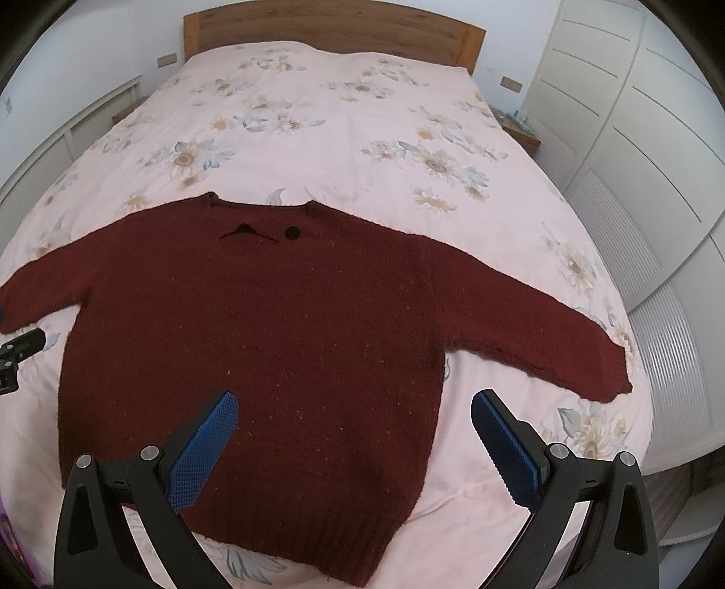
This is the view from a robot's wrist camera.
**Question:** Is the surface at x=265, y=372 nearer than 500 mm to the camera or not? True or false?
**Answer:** True

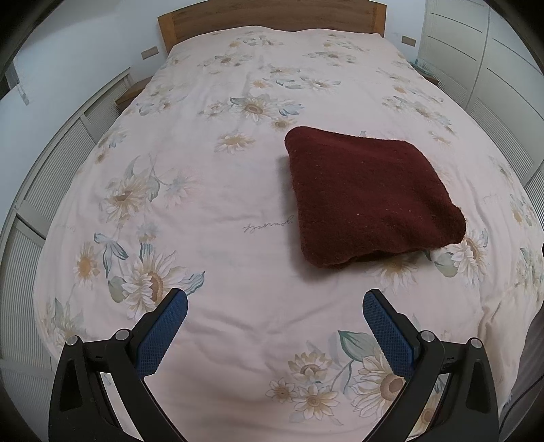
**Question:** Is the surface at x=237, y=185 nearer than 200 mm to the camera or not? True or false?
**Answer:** False

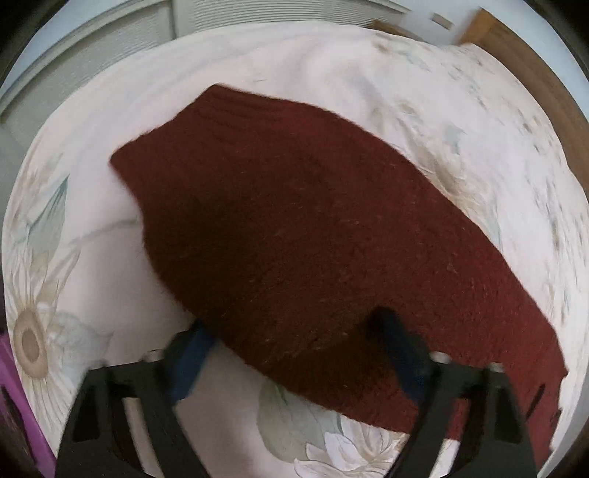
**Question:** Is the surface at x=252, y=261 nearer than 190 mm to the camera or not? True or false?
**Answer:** True

